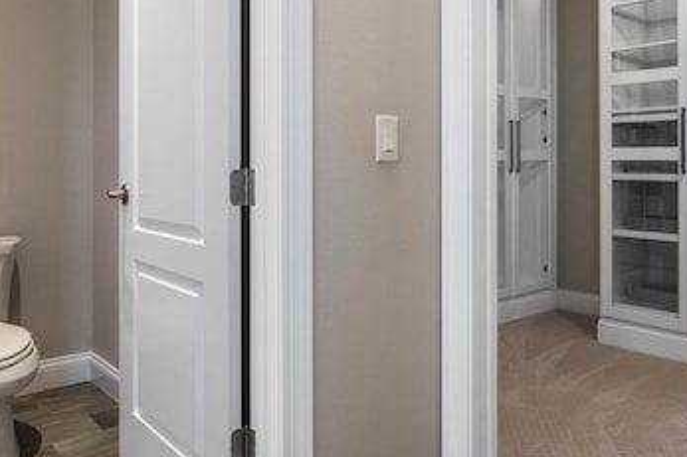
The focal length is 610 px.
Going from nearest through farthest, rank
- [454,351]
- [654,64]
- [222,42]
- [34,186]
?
[222,42]
[454,351]
[34,186]
[654,64]

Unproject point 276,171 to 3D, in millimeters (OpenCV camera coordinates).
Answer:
(-151, -132, 1361)

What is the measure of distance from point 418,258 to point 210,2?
2.79 ft

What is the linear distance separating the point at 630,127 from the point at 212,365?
2816mm

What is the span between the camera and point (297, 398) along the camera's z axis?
1.43 metres

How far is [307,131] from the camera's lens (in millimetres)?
1389

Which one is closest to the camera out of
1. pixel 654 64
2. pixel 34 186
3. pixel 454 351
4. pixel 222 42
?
pixel 222 42

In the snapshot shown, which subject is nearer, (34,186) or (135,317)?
(135,317)

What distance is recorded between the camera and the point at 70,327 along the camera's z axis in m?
2.82

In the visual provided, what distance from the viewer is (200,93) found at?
1.50 m

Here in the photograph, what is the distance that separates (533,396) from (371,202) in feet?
5.56

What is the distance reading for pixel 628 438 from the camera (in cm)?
241

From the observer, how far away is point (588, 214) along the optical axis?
412 centimetres

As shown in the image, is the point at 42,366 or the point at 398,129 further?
the point at 42,366

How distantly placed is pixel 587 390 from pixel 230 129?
7.32 feet

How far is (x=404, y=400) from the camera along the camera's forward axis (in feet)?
5.51

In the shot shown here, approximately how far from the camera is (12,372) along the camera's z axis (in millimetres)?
1965

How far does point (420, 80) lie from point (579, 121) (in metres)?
2.86

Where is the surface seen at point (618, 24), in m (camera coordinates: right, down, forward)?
(1.53, -1.14, 3.35)

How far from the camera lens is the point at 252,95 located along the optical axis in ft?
4.59

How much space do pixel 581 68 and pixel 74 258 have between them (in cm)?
332

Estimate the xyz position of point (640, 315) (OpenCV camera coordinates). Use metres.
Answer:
(1.61, 0.46, 3.43)

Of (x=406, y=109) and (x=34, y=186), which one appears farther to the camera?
(x=34, y=186)
